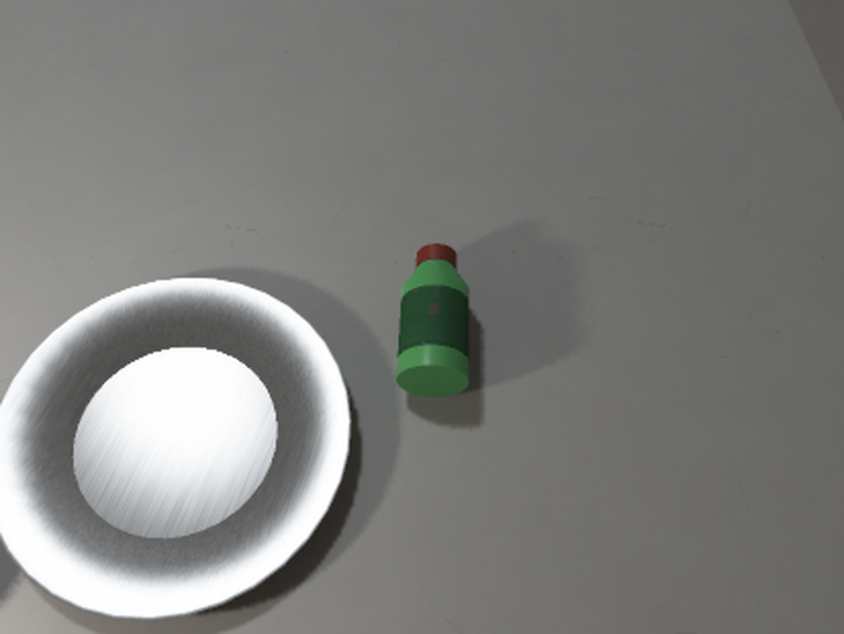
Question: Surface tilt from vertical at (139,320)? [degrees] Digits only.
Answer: 73

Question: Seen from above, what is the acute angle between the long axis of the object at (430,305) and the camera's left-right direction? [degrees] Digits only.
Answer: 88

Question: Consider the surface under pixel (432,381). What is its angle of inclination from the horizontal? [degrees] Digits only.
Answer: 90

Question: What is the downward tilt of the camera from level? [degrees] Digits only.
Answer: 59

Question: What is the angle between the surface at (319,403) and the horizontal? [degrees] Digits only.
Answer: 17

